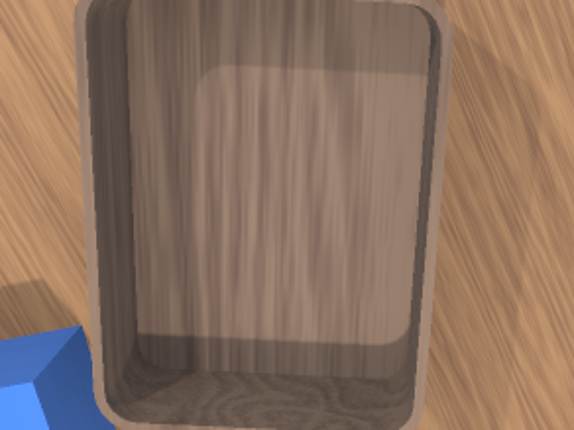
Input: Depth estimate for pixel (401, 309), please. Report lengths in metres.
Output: 0.364
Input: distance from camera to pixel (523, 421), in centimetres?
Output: 37.5
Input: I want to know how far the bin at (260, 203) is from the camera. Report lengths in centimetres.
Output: 35.9
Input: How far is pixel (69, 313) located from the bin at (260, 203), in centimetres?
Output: 9.6
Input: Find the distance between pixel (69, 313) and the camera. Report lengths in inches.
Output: 15.0
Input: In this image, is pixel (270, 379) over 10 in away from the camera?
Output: yep
